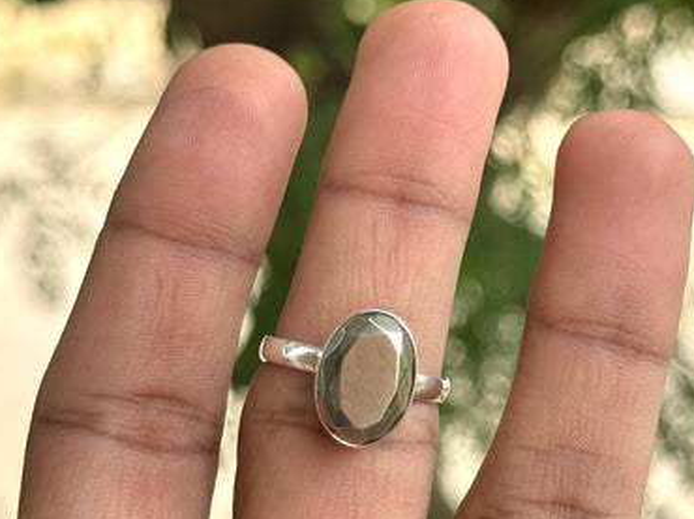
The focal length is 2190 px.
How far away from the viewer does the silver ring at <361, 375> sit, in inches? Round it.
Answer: 9 in.
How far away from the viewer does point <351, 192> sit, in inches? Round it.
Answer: 10 in.
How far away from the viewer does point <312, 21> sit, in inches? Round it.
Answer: 12 in.
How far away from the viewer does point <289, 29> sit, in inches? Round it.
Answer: 12 in.
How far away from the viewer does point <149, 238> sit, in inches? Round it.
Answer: 9 in.
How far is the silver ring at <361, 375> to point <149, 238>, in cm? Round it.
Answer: 3 cm.
